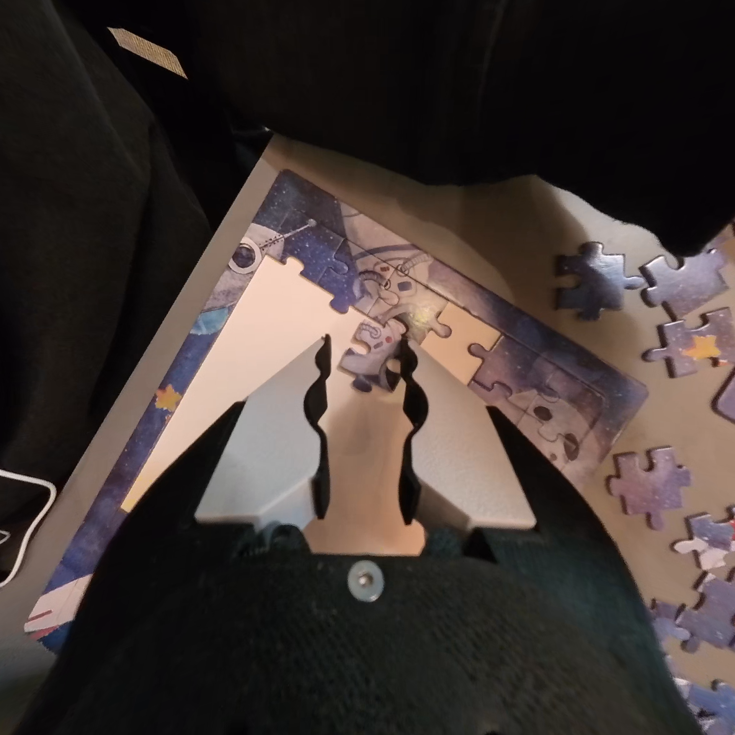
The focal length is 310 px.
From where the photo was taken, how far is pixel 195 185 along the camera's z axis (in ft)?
0.715

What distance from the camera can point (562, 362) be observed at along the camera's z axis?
15.4 centimetres

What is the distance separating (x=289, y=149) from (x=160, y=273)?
0.095m

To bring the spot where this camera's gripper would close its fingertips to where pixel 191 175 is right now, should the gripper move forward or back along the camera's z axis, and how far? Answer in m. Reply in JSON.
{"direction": "forward", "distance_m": 0.067}

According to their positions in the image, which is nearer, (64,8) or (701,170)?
(701,170)

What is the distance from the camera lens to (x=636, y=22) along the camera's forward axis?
66 mm

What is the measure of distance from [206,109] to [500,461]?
309mm

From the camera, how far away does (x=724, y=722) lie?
15.7cm

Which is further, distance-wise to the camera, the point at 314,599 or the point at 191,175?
the point at 191,175

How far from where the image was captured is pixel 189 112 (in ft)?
0.749

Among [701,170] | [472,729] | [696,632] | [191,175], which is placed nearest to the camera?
[472,729]

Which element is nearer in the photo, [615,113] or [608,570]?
[608,570]

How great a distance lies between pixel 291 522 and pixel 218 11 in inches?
7.38

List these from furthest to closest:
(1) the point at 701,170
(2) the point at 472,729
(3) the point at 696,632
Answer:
(3) the point at 696,632 > (1) the point at 701,170 > (2) the point at 472,729

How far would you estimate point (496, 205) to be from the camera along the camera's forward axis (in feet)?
0.502

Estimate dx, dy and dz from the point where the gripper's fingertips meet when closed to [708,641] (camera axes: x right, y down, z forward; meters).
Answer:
(0.172, 0.153, 0.003)

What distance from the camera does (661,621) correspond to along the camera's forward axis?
157 mm

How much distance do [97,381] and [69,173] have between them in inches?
3.89

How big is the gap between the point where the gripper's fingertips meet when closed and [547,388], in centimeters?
9.4

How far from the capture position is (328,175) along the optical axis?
15.8 centimetres

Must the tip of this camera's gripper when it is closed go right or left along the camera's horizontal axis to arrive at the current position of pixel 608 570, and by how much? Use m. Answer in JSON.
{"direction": "right", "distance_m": 0.043}

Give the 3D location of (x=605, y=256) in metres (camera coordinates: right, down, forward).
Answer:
(0.117, -0.054, 0.151)

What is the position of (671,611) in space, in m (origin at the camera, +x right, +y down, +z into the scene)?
(0.154, 0.123, 0.156)

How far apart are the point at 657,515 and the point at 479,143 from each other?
0.625 feet

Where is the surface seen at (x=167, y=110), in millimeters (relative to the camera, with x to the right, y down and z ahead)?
(-146, -187, 224)

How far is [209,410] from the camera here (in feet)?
0.547

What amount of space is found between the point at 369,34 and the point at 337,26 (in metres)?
0.013
